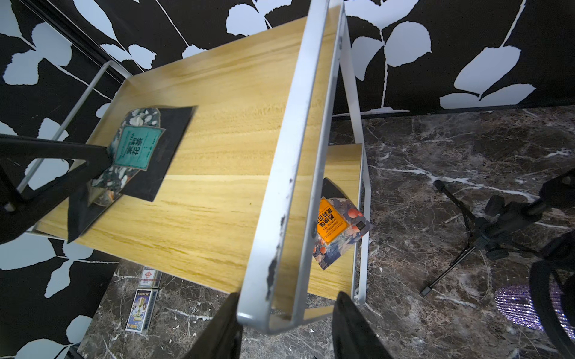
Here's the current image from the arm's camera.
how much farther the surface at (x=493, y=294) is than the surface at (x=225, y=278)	20 centimeters
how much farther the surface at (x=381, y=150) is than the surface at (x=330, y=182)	17 centimeters
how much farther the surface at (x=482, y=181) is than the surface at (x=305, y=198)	26 centimeters
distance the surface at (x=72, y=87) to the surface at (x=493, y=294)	100 centimeters
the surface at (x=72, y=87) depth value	55 centimeters
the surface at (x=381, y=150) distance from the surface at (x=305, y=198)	41 centimeters
